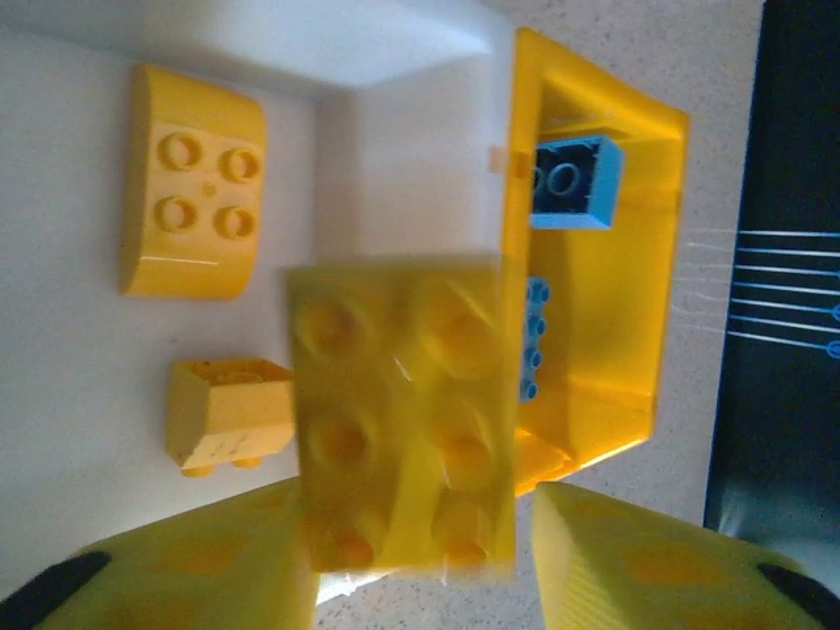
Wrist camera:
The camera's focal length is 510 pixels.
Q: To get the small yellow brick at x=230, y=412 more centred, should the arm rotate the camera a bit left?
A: yes
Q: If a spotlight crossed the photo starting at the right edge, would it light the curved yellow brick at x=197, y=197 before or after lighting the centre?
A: after
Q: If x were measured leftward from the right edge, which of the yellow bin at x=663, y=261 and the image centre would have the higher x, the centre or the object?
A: the centre
